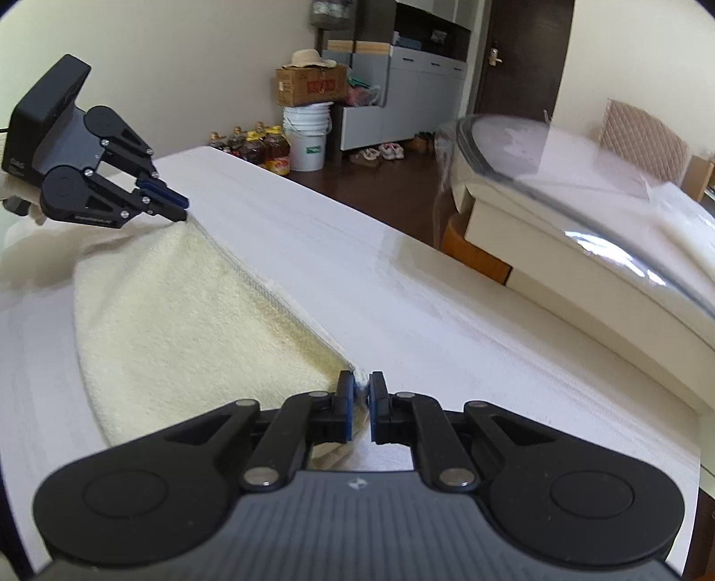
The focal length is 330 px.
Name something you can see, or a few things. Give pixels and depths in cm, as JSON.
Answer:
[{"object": "dark door", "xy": [519, 58], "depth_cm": 220.8}, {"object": "cardboard box", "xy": [311, 85], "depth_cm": 166.3}, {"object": "towel", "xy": [170, 313], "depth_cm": 20.9}, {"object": "white bucket", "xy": [309, 139], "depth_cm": 188.9}]

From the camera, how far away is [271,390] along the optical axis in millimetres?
158

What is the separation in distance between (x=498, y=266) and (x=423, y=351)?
0.118 meters

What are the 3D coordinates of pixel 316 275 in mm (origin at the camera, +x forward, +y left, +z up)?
(264, 33, 23)

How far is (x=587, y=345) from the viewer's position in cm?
22.7

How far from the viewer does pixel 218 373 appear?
0.535 feet

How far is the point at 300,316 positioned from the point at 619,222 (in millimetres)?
264

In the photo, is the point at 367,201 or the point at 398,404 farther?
the point at 367,201

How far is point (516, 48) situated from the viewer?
2.155 metres

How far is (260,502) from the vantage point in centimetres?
5.0

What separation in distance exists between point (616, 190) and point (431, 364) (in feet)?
1.028

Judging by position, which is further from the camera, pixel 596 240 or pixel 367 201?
pixel 367 201

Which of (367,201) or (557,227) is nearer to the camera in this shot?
(557,227)

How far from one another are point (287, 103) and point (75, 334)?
1.980 m

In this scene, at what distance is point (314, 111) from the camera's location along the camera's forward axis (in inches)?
69.88

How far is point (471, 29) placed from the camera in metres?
2.186

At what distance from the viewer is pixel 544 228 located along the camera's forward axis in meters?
0.209

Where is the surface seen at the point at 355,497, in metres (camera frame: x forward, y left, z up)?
(0.051, 0.000, -0.034)
